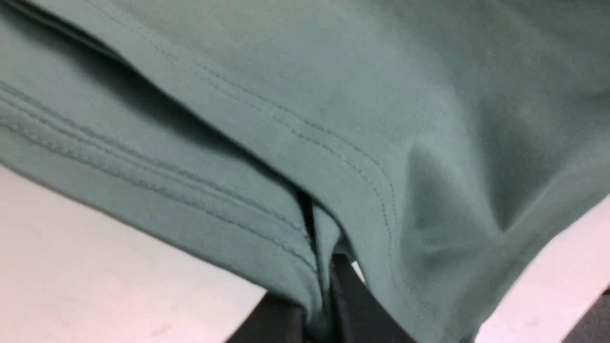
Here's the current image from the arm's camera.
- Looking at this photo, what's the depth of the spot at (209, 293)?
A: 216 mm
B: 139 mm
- A
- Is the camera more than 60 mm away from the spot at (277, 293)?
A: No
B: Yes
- B
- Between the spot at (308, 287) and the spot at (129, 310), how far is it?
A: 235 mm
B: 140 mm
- B
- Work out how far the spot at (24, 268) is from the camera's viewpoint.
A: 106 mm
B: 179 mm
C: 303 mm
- B
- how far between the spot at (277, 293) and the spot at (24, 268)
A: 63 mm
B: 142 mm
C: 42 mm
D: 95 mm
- B
